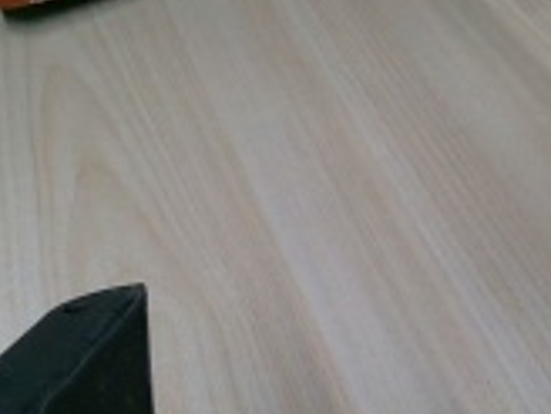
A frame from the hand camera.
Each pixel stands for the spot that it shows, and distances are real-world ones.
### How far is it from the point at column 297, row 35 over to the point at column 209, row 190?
About 6.1 centimeters, straight-line.

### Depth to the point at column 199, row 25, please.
Looks like 23.1 centimeters.

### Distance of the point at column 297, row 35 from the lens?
Maybe 22.3 centimeters.

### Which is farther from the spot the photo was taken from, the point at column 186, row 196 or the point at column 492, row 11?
The point at column 492, row 11 is further away.

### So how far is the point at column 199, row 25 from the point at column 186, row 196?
6.7 centimeters

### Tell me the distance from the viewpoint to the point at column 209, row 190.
Depth: 19.0 centimeters.

